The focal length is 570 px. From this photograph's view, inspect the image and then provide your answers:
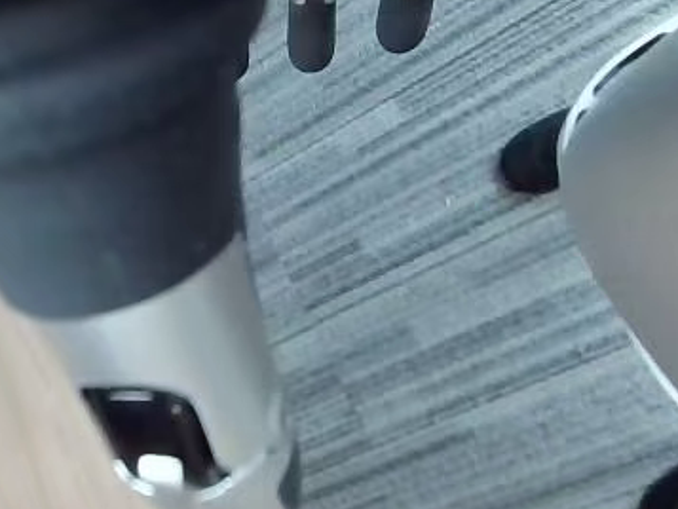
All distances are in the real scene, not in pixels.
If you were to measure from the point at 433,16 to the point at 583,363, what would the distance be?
364mm

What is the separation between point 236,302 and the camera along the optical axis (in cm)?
10.3

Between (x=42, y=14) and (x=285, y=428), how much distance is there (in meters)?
0.102

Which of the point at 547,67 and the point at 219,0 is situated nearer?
the point at 219,0

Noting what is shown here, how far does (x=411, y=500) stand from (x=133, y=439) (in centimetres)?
56.9

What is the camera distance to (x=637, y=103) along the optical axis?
192 mm

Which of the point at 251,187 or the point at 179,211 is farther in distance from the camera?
the point at 251,187

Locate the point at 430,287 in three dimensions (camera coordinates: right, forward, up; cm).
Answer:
(8.9, 60.7, -3.2)

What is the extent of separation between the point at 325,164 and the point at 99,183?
21.73 inches

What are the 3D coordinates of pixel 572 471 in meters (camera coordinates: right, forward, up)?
(0.211, 0.594, -0.199)

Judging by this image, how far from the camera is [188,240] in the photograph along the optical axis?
0.087 m

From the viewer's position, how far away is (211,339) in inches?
3.96

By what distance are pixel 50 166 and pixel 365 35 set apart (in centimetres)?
57.7

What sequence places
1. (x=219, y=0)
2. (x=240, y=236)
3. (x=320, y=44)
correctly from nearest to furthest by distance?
(x=219, y=0) → (x=240, y=236) → (x=320, y=44)

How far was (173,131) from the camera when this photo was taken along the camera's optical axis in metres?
0.074

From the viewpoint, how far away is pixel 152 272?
0.086 meters

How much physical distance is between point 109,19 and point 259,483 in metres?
0.105

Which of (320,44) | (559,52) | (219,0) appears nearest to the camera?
(219,0)

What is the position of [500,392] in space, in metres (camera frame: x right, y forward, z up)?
(0.152, 0.601, -0.130)

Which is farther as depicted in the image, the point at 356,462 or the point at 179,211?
the point at 356,462

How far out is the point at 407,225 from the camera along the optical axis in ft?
1.990

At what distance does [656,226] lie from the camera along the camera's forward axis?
0.614 ft

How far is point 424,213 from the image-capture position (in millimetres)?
602
